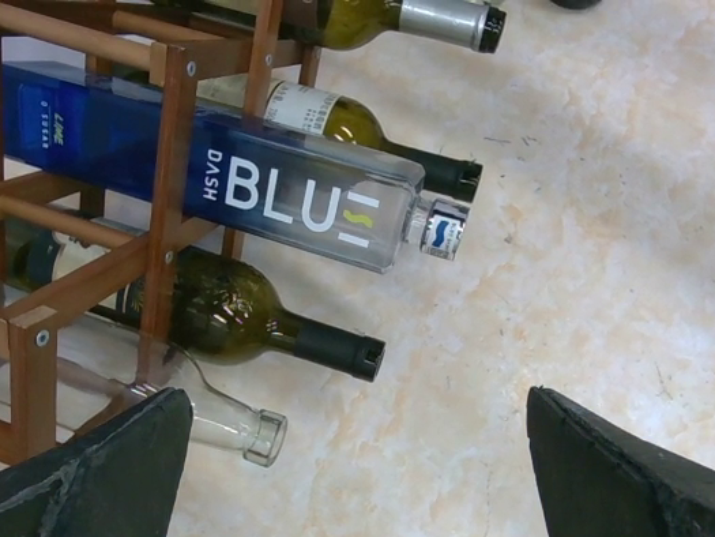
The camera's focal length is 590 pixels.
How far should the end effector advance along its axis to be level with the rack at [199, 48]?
Around 23.4 cm forward.

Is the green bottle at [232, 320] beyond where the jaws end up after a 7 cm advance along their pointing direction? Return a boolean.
true

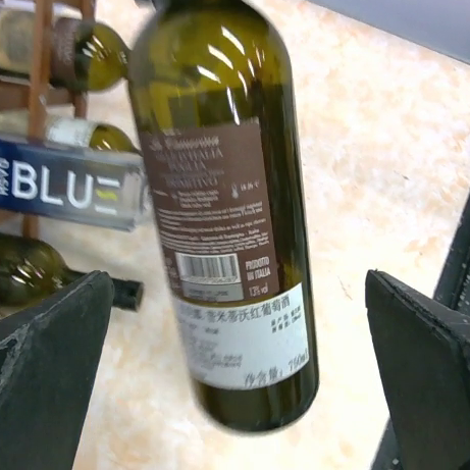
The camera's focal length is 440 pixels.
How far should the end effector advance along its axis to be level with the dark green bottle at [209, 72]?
Around 7.7 cm forward.

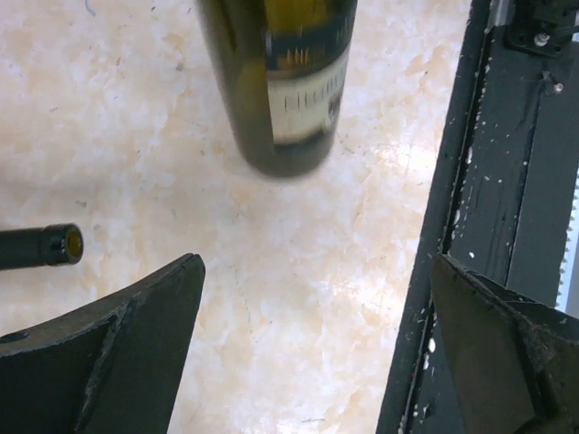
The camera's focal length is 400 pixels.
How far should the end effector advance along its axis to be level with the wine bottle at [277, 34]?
Around 7.0 cm forward.

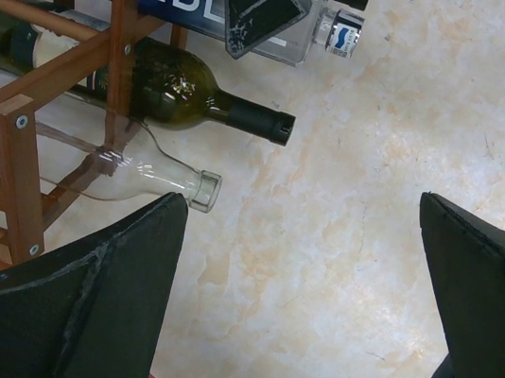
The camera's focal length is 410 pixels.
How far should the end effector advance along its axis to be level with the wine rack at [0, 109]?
Around 6.7 cm forward.

